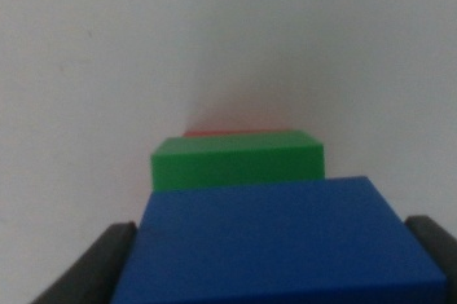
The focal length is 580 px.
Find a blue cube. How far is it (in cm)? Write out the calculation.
Pixel: (284, 265)
Endpoints: (127, 263), (434, 263)
Size in pixels = 434 - 127 = 307 px
Physical size: about 5.5 cm
Distance from the camera = focal length * physical size / size in pixels = 580 * 5.5 / 307 = 10.4 cm
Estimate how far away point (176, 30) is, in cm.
26.9
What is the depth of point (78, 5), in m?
0.27
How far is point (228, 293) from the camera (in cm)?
9.8
